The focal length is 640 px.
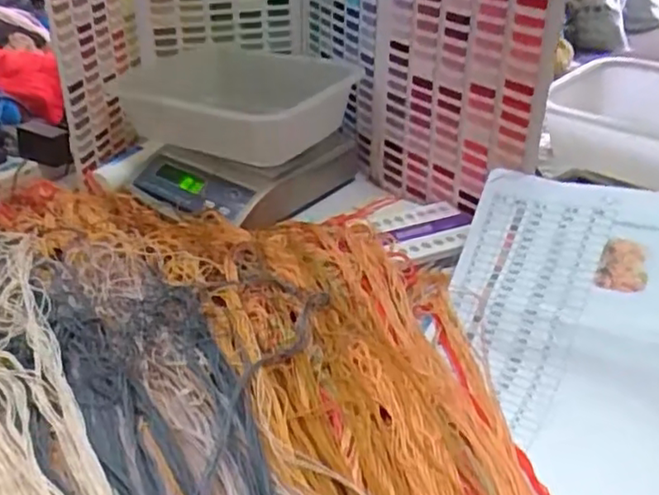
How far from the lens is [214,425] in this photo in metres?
0.449

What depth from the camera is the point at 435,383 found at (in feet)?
1.678

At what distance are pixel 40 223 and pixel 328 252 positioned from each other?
0.328 m

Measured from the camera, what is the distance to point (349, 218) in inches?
27.61

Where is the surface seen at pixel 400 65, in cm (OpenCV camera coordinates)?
(7.7, -20.0, 71.0)

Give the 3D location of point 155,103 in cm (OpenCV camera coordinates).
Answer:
(-20.1, -16.7, 72.1)

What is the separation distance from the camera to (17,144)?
78.8cm

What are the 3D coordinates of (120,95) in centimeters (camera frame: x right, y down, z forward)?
(-26.1, -19.0, 77.6)

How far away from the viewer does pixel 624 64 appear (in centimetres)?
71.9

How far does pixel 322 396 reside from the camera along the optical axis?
48.7cm

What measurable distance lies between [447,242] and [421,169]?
122 mm

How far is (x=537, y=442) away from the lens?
1.593 feet

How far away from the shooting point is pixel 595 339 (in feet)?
1.680

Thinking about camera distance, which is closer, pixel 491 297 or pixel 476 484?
pixel 476 484

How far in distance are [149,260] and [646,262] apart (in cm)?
41.9

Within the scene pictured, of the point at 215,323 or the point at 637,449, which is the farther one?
the point at 215,323

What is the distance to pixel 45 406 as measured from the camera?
0.473m

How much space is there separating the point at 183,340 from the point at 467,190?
14.05 inches

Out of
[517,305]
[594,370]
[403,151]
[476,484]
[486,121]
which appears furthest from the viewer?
[403,151]

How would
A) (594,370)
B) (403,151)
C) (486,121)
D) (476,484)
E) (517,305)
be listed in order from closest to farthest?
(476,484), (594,370), (517,305), (486,121), (403,151)

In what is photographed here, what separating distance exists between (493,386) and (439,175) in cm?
27.7

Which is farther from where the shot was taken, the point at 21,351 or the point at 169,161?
the point at 169,161

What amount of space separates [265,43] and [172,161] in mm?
280
